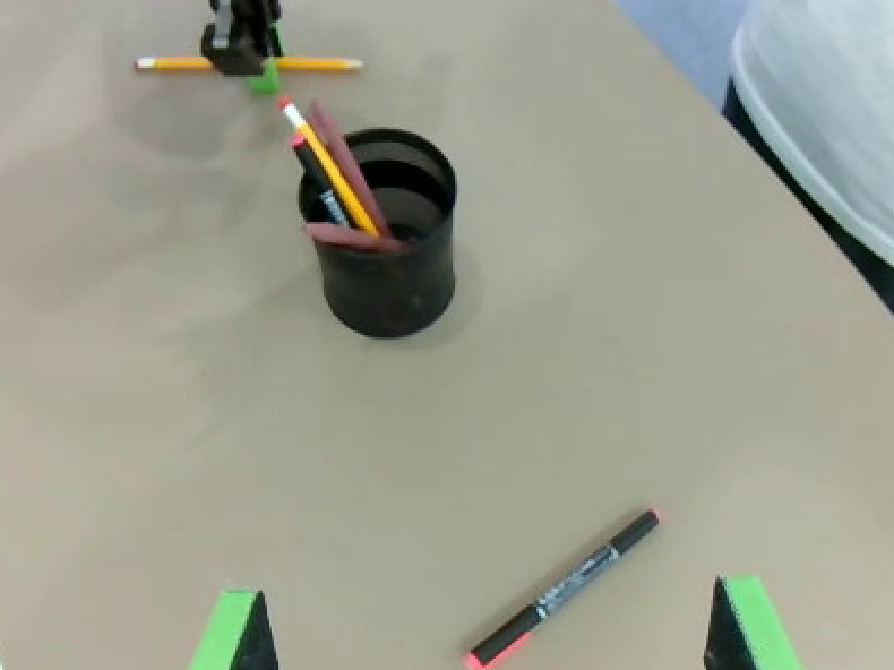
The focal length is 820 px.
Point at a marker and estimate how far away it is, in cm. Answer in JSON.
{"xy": [514, 632], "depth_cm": 42.0}
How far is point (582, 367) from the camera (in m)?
0.489
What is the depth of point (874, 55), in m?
0.562
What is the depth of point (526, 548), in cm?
44.7
